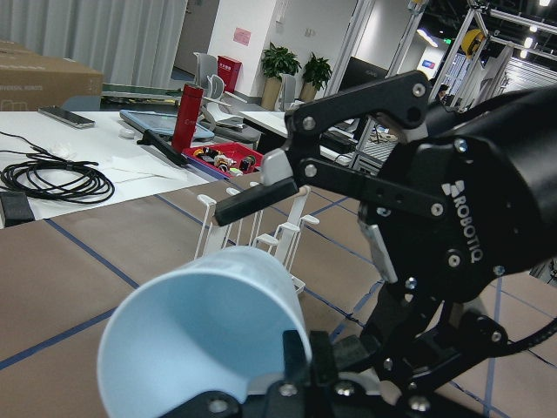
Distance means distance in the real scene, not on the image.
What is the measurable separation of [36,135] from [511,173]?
49.07 inches

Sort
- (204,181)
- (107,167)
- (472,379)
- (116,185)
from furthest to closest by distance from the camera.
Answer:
(204,181), (107,167), (116,185), (472,379)

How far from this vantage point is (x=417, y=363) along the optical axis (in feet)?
0.68

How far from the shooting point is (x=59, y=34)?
3501 millimetres

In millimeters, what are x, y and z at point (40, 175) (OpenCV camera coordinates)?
(-554, -81, 930)

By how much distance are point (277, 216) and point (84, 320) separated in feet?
1.76

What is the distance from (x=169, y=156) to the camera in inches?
49.86

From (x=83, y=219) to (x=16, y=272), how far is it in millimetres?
172

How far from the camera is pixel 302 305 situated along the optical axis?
2.237ft

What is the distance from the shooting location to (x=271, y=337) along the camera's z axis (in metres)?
0.21

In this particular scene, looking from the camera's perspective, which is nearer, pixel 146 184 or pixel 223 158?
pixel 146 184

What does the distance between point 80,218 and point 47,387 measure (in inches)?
13.78

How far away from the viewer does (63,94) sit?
113.11 inches

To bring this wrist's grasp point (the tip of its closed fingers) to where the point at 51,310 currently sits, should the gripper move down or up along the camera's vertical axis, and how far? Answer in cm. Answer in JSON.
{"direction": "down", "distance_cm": 6.7}

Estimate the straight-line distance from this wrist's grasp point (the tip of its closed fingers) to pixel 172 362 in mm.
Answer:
65

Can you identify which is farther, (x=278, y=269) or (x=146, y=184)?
(x=146, y=184)

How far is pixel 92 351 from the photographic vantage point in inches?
18.44

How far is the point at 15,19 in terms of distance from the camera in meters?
3.16

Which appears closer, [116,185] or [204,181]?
[116,185]

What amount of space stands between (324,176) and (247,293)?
8.2 centimetres

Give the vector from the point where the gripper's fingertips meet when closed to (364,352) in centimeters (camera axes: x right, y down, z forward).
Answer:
(2.9, 1.2, 3.9)

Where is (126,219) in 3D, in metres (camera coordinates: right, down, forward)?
(-0.284, 0.015, 0.744)

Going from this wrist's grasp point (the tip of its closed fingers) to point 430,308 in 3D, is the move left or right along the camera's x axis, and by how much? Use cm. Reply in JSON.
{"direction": "right", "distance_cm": 5.8}

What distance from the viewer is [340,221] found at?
1072 millimetres

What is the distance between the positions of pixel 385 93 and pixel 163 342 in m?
0.14

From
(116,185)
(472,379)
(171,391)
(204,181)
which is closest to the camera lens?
(171,391)

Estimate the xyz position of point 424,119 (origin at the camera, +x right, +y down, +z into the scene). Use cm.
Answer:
(6.3, -4.0, 17.6)
